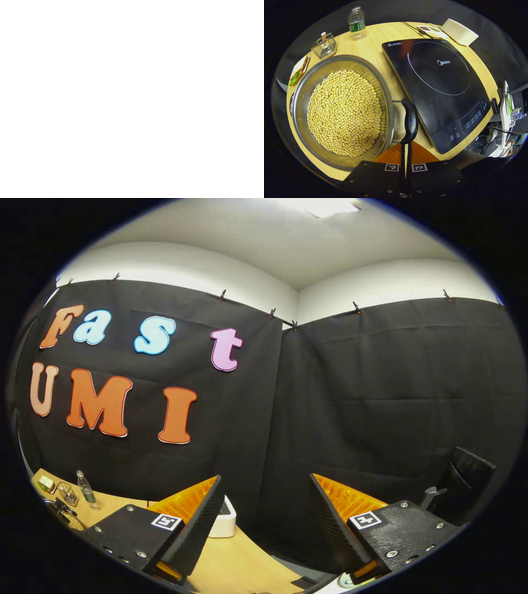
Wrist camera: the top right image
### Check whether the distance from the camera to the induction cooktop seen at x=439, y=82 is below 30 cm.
Yes

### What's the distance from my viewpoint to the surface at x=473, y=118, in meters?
The depth of the surface at x=473, y=118 is 0.147 m.

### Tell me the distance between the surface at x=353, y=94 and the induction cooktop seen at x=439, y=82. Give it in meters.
The induction cooktop seen at x=439, y=82 lies at a distance from the surface at x=353, y=94 of about 0.186 m.

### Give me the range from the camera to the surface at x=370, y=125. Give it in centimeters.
The surface at x=370, y=125 lies at roughly 16.6 cm from the camera.

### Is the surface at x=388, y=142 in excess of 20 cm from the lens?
No

